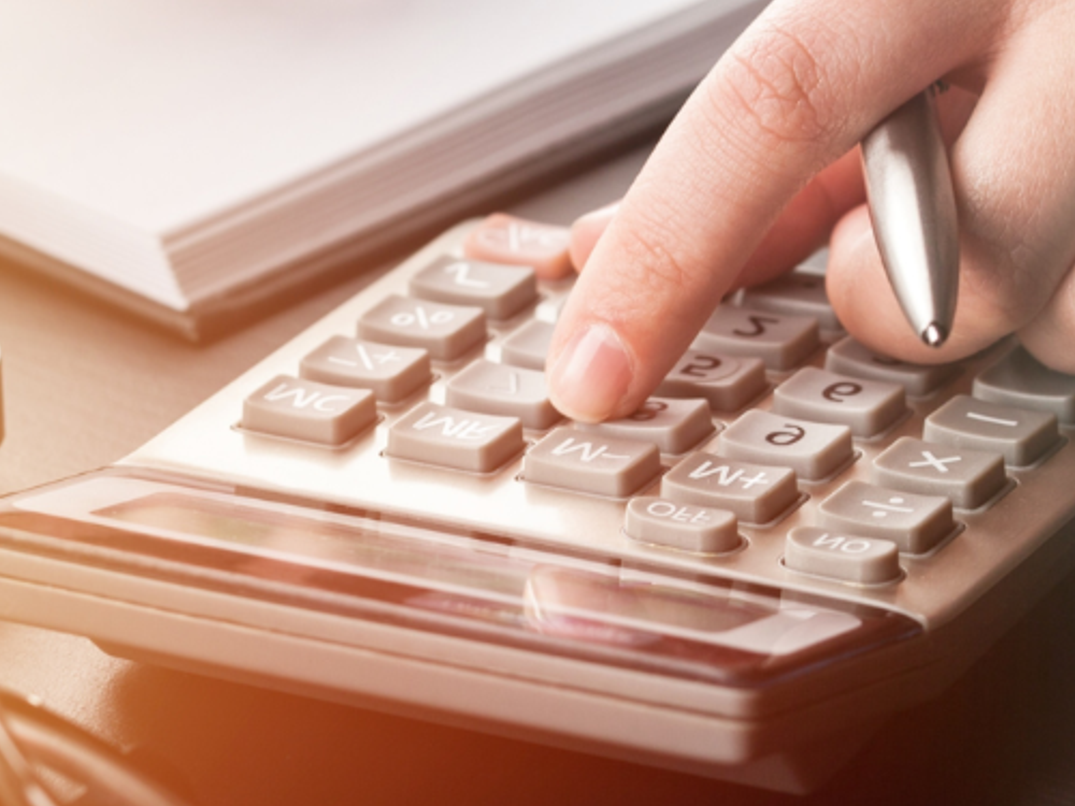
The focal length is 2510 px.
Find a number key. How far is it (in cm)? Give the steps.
Position in the image: (790, 443)
Edges: (717, 437), (852, 454)
Size in pixels = √((852 - 717)² + (454 - 437)²) = 136 px
Actual size ≈ 2.0 cm
Distance from the camera = focal length × actual size / size in pixels = 2510 × 2.0 / 136 = 36.9 cm
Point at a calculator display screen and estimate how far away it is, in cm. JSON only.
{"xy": [439, 577], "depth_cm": 32.8}
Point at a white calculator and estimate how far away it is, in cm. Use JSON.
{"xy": [579, 529], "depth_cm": 34.9}
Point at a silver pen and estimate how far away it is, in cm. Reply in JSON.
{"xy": [908, 181], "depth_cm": 35.1}
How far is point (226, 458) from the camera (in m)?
0.369
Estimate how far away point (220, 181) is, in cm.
44.6
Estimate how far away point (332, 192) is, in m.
0.454
